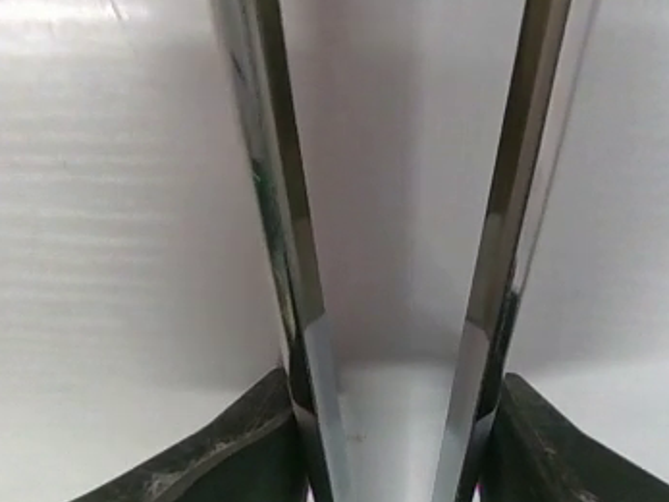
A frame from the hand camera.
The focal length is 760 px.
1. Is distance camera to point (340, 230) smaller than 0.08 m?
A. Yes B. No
B
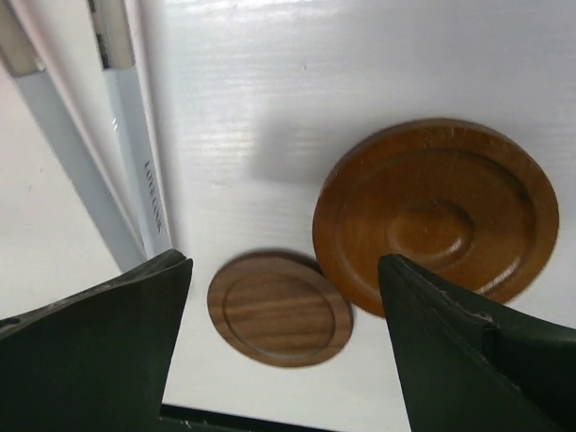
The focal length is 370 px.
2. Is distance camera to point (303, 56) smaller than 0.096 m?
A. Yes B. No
B
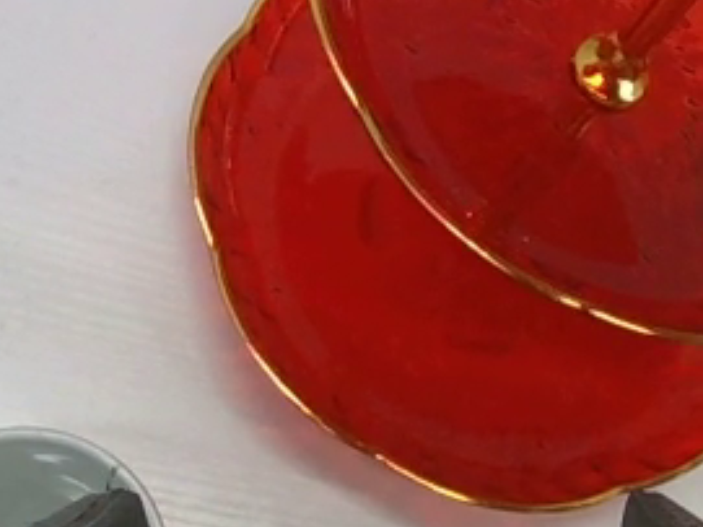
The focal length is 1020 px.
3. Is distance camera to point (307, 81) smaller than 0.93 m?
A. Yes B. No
A
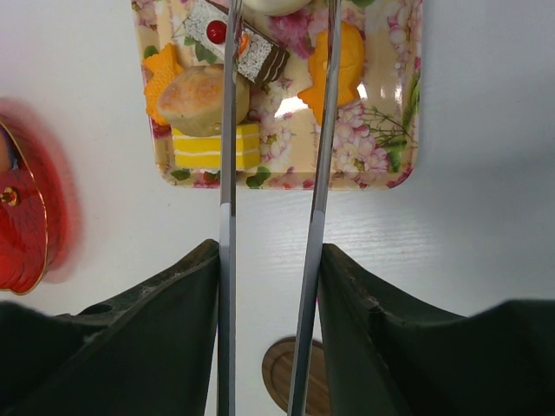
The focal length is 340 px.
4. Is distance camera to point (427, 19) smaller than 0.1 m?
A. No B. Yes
A
